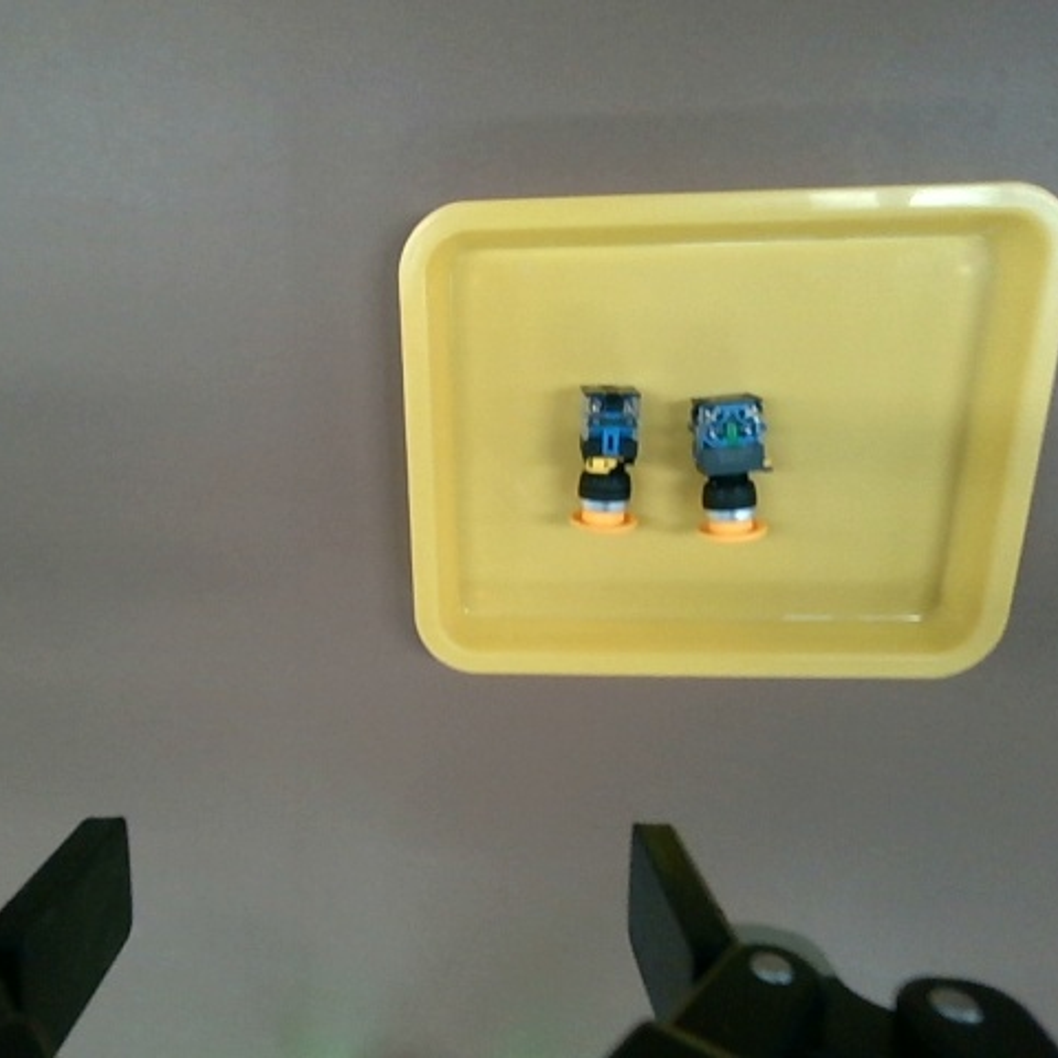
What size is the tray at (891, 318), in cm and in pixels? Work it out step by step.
Actual size ≈ 33.0 cm
Edge pixels: (409, 447), (1043, 427)
Size in pixels = √((1043 − 409)² + (447 − 427)²) = 634 px
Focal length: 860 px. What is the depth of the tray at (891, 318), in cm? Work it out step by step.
Depth = focal length × actual size / size in pixels = 860 × 33.0 / 634 = 44.8 cm
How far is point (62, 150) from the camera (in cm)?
46.5
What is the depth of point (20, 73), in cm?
45.5
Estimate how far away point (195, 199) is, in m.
0.466
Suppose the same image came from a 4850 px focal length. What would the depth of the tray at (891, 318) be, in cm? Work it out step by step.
Depth = focal length × actual size / size in pixels = 4850 × 33.0 / 634 = 252.4 cm
